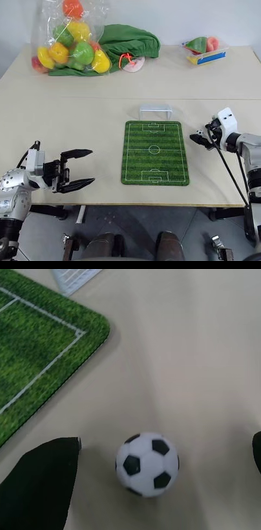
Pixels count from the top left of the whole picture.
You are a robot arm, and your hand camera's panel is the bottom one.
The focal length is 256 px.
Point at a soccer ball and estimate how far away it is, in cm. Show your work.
Location: (146, 465)
Opposite edges: (121, 445), (173, 483)
Size in the image = sqrt((173 - 121)^2 + (483 - 445)^2) = 64 px
True size: about 2.4 cm
Depth = focal length * true size / size in the image = 256 * 2.4 / 64 = 9.6 cm
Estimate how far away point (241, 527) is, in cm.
9.4
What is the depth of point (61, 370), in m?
0.113
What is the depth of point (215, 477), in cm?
10.2
